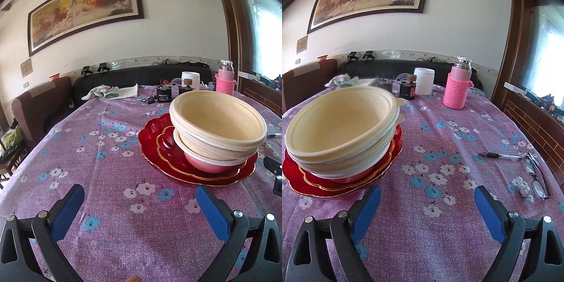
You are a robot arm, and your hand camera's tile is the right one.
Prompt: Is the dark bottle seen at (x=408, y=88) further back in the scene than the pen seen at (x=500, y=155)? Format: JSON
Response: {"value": true}

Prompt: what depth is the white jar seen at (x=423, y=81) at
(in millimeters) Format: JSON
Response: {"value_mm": 495}

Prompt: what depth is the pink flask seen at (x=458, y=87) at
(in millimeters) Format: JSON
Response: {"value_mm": 404}

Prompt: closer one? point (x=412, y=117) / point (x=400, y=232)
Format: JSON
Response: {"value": "point (x=400, y=232)"}

